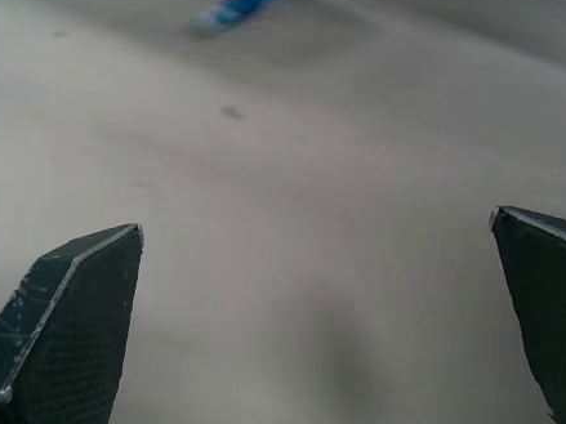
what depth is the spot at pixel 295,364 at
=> around 0.131 m
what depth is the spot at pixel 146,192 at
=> around 0.167 m
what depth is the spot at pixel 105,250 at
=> around 0.082 m
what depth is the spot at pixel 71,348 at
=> around 0.067 m
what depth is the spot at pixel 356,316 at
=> around 0.142 m
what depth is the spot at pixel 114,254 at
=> around 0.086 m
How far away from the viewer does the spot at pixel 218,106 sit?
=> around 0.200 m
